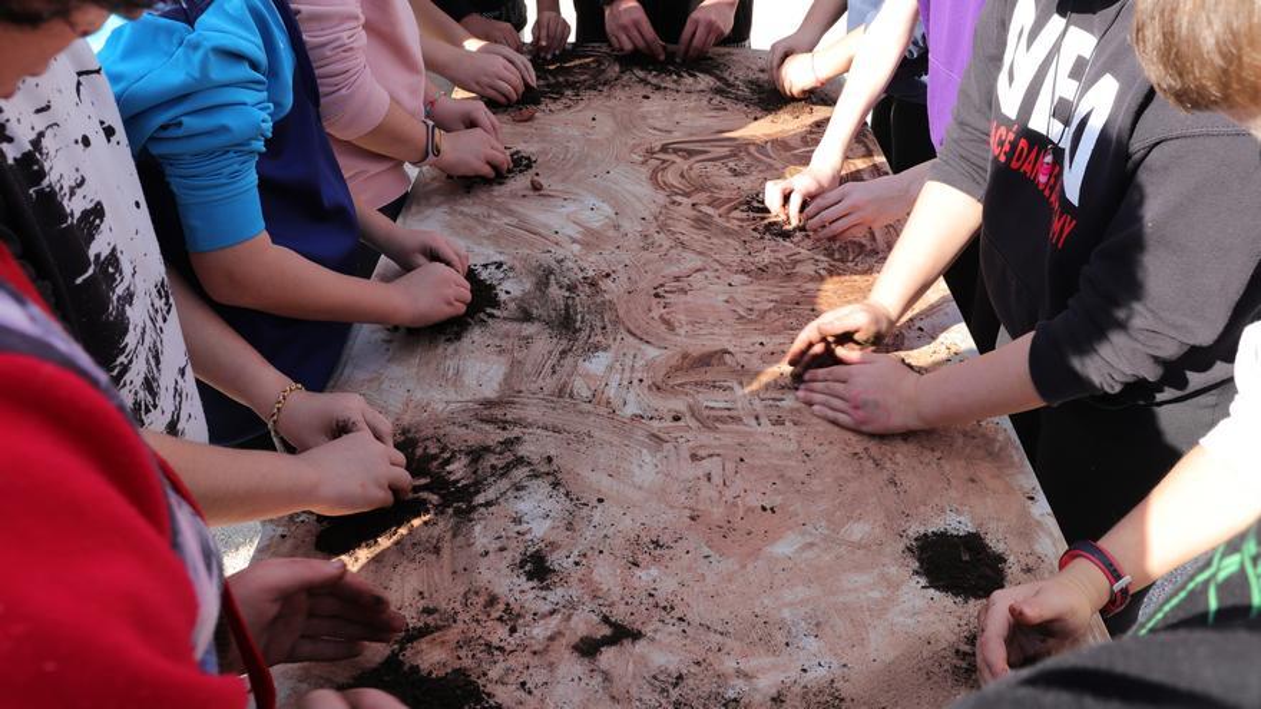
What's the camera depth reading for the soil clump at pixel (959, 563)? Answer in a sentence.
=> The depth is 102.6 centimetres.
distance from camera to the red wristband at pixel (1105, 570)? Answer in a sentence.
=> The camera is 98.8 centimetres from the red wristband at pixel (1105, 570).
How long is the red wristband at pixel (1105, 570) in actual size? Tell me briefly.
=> About 6.2 centimetres.
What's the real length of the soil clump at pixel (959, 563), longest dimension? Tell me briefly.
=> Around 8.5 centimetres long.
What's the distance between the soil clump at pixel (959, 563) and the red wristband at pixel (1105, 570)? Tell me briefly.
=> Looks like 11.1 centimetres.
